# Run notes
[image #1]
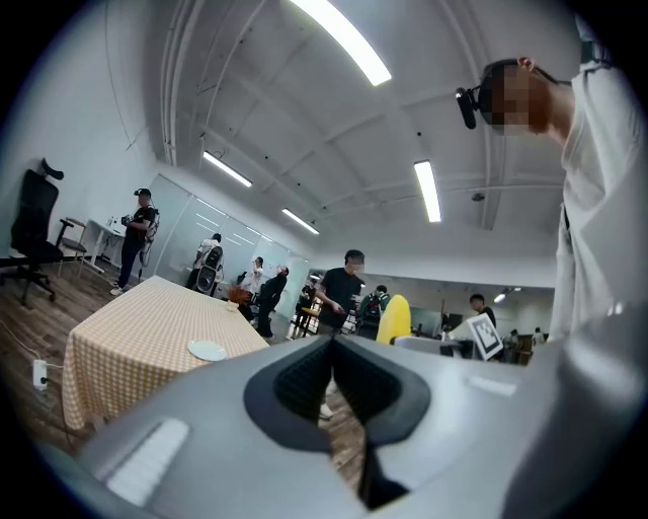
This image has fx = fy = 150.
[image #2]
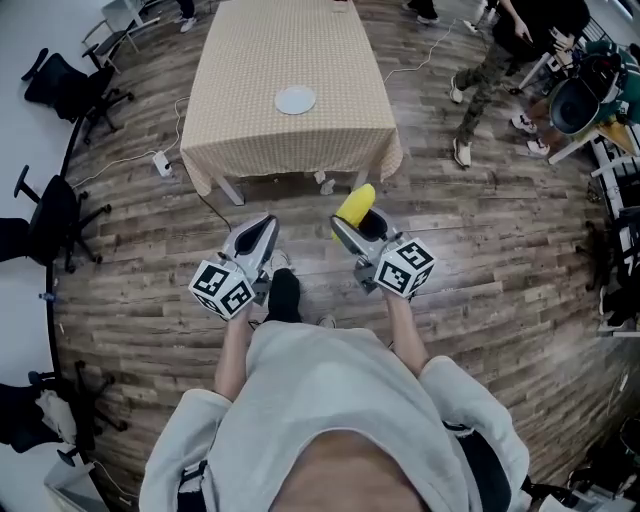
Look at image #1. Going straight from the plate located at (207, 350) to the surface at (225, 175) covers 4.65 m.
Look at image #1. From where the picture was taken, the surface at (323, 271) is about 5.33 m away.
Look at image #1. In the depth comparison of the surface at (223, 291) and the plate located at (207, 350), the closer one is the plate located at (207, 350).
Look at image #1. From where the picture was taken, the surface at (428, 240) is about 3.35 m away.
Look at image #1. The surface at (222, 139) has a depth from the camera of 2.44 m.
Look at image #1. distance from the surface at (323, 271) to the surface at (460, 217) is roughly 4.34 m
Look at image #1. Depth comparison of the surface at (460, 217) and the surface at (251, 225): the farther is the surface at (251, 225).
